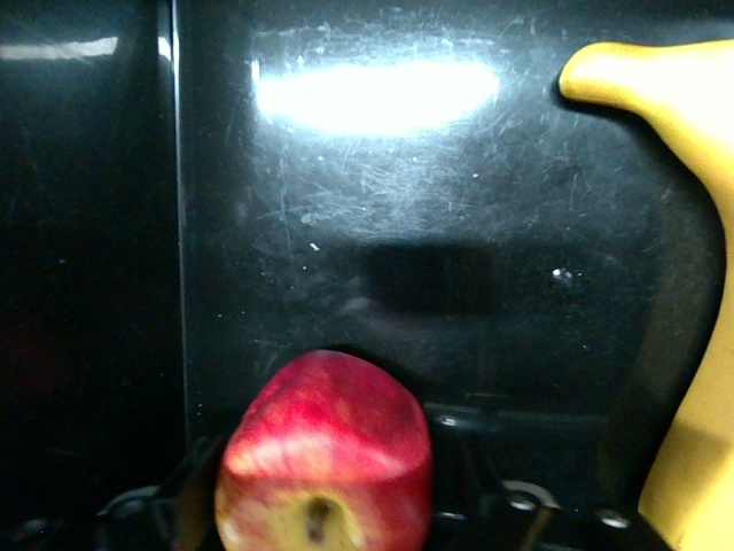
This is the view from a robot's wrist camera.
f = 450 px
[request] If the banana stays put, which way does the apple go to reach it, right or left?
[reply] Right
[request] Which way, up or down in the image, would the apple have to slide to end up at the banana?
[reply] Up
